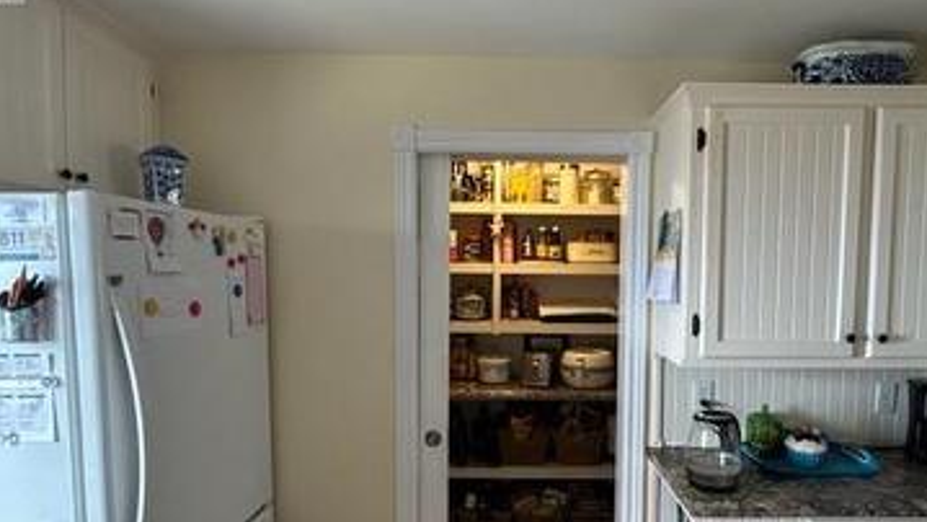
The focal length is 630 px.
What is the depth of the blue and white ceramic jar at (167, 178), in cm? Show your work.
Edges: (164, 144), (164, 203)
Actual size ≈ 17.7 cm
Size in pixels = 203 - 144 = 59 px
Depth = focal length × actual size / size in pixels = 630 × 17.7 / 59 = 189.0 cm
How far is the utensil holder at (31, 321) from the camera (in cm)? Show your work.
Edges: (1, 321), (55, 321)
Actual size ≈ 11.1 cm
Size in pixels = 55 - 1 = 54 px
Depth = focal length × actual size / size in pixels = 630 × 11.1 / 54 = 129.5 cm
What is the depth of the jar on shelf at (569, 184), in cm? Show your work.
Edges: (568, 163), (568, 205)
Actual size ≈ 20.7 cm
Size in pixels = 205 - 163 = 42 px
Depth = focal length × actual size / size in pixels = 630 × 20.7 / 42 = 310.5 cm
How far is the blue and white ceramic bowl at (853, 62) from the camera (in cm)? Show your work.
Edges: (793, 62), (915, 62)
Actual size ≈ 36.4 cm
Size in pixels = 915 - 793 = 122 px
Depth = focal length × actual size / size in pixels = 630 × 36.4 / 122 = 188.0 cm
